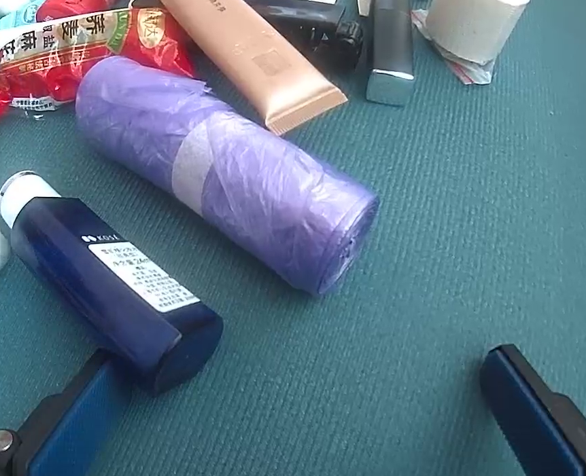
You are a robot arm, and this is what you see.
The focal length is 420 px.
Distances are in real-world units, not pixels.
Measured point to point, the spot at pixel column 506, row 147 and the spot at pixel column 268, row 65 are 9.4 cm apart.
From the look of it, the spot at pixel column 506, row 147 is 14.4 cm from the camera.
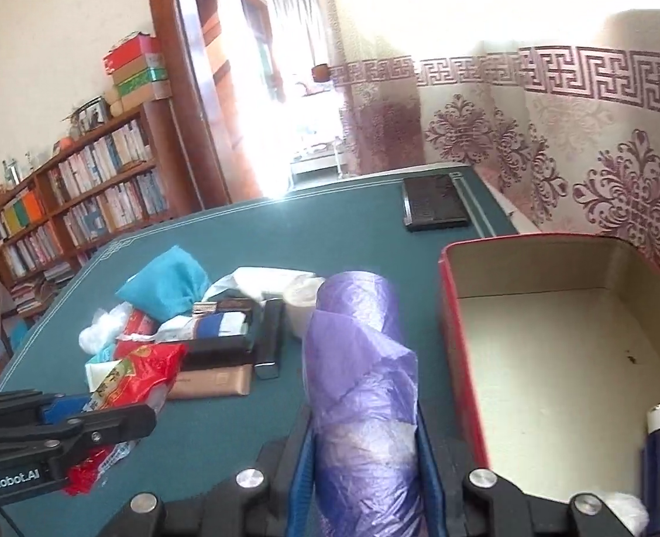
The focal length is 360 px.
Measured point to point, the spot at pixel column 594, row 326 and the spot at pixel column 195, row 128 are 168.5 cm apart.
From the look of it, the spot at pixel column 574, row 139 is 25.9 cm from the camera.
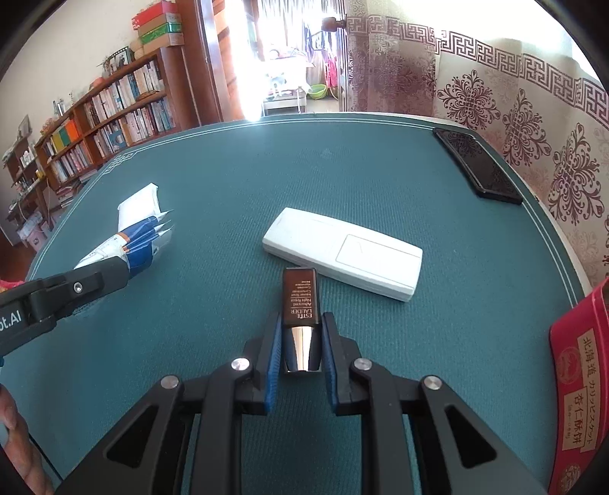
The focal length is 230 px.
Measured point to point, the spot at pixel column 277, row 125 and the spot at pixel column 436, row 379 are 36.0 cm apart.
From the look of it, the spot at pixel column 196, row 390 is 6.6 cm from the camera.
